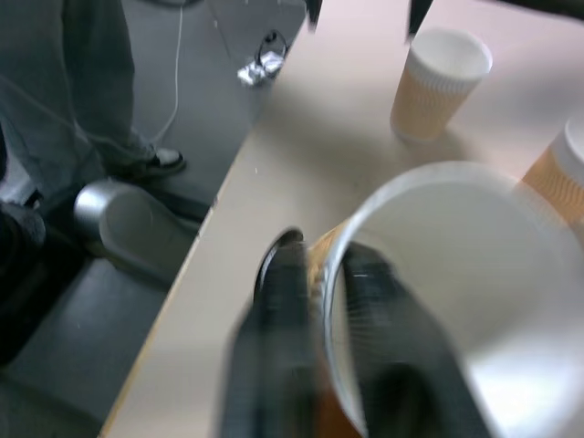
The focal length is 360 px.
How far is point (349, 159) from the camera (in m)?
0.339
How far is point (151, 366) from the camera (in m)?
0.230
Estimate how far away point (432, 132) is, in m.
0.348
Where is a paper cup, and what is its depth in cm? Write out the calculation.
Pixel: (449, 61)
Opposite edges: (406, 62), (460, 104)
Size in pixels = sqrt((460 - 406)^2 + (104 - 62)^2) = 68 px
True size: about 6.1 cm
Distance = focal length * true size / size in pixels = 360 * 6.1 / 68 = 32.3 cm
